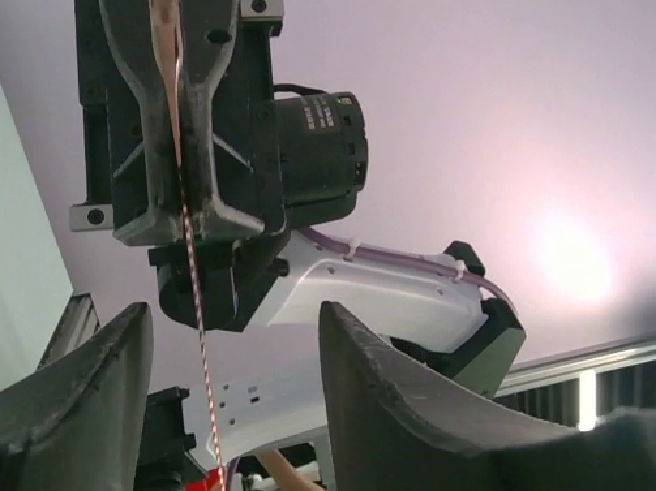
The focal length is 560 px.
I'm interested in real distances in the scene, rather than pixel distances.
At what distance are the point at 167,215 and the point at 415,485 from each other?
0.088 meters

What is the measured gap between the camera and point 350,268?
1.236ft

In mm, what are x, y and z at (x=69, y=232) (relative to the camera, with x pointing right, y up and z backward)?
(-356, 18, -730)

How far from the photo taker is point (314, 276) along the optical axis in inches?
14.09

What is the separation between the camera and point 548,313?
934mm

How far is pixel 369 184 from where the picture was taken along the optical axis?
796 mm

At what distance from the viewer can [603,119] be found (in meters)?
0.847

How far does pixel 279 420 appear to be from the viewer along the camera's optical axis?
18.51 inches

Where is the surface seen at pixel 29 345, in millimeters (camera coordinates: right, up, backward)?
(-301, -102, -527)

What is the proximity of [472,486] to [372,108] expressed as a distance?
739 mm

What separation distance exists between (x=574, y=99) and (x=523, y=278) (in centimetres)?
26.6

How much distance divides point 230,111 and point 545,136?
0.727 meters

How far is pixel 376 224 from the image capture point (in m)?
0.816

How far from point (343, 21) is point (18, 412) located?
72.4cm

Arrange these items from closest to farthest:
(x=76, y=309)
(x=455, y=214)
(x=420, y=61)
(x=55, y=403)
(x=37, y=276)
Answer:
(x=55, y=403)
(x=37, y=276)
(x=76, y=309)
(x=420, y=61)
(x=455, y=214)

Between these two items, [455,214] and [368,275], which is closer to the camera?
[368,275]

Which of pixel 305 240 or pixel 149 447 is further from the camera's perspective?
pixel 149 447

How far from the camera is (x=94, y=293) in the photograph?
770 millimetres

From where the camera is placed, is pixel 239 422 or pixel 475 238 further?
pixel 475 238

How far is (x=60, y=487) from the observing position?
65 mm

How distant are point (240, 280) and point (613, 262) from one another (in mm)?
772

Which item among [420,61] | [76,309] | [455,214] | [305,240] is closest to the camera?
[305,240]

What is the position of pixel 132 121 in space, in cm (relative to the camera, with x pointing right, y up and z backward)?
(-6.8, 4.3, -18.8)
